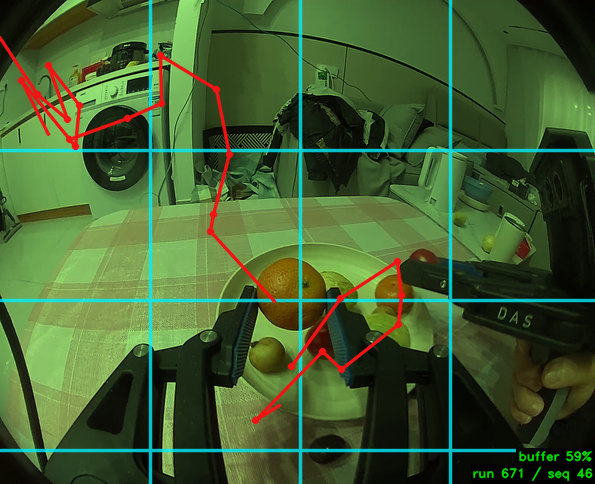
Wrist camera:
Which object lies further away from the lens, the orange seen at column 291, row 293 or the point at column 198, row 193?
point at column 198, row 193
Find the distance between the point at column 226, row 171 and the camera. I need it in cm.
154
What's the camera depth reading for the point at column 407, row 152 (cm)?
137
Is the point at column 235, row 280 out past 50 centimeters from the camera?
no
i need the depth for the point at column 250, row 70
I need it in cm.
140
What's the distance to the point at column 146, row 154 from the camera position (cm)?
101
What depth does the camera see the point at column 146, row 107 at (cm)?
90
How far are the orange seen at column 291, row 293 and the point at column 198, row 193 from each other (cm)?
123
